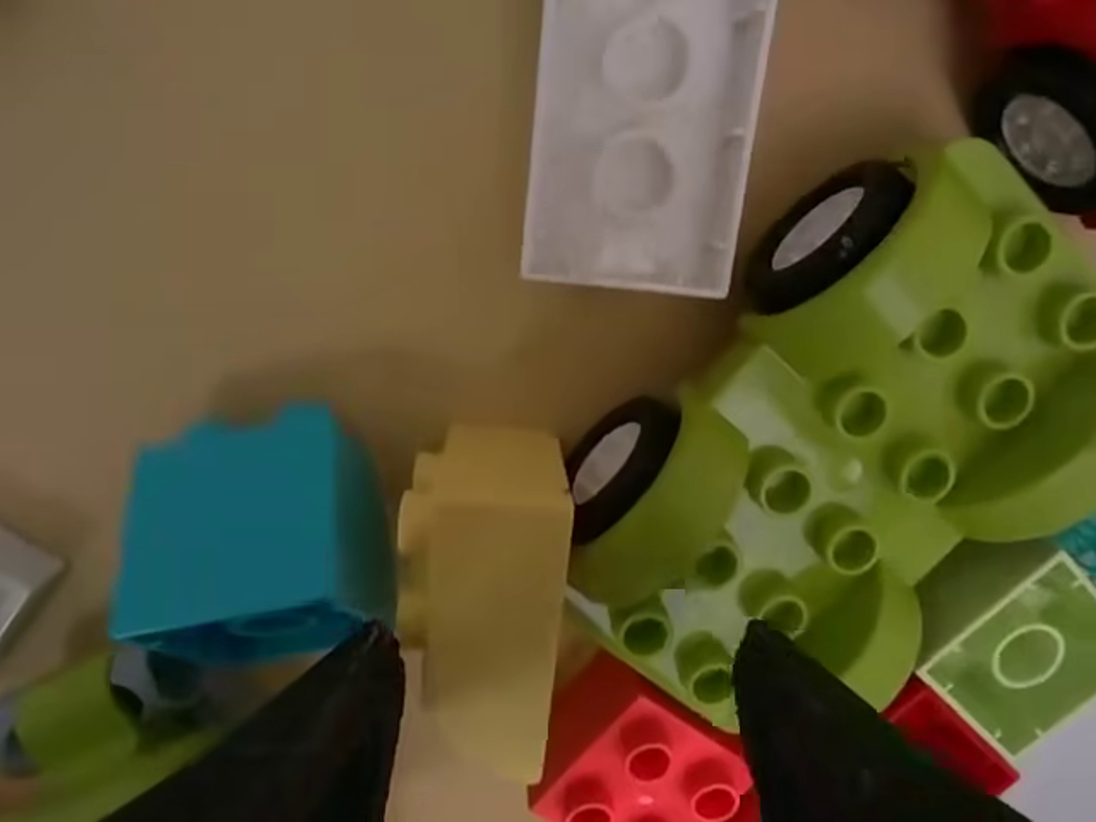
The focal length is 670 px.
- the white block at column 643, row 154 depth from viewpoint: 10.1 centimetres.
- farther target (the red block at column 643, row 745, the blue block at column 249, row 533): The red block.
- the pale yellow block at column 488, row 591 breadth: 2.3 centimetres.
